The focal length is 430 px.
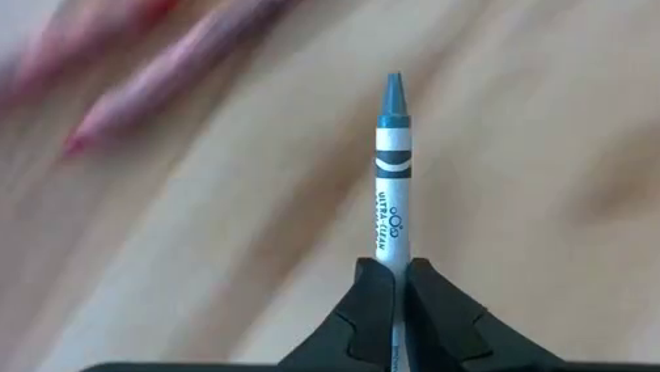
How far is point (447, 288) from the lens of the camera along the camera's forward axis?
84 mm

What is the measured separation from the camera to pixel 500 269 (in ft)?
0.428

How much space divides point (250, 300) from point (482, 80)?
94 mm

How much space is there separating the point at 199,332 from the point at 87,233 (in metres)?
0.042

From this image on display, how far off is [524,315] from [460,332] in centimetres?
8.3

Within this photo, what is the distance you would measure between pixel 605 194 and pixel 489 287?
47mm

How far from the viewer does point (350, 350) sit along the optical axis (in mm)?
60

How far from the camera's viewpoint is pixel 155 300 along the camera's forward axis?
126mm

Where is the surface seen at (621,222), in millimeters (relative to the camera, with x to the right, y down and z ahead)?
(95, 12, 130)

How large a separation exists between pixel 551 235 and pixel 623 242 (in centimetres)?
2.6

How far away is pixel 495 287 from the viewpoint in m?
0.131

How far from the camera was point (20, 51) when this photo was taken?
0.115 m

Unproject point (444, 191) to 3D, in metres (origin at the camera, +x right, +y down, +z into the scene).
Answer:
(0.035, 0.002, 0.126)

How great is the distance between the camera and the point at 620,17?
0.121 metres

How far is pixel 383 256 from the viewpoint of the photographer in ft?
0.313

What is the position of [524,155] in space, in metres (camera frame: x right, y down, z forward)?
(0.059, -0.009, 0.125)

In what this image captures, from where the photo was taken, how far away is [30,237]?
12.2 cm

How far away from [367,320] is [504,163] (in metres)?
0.078
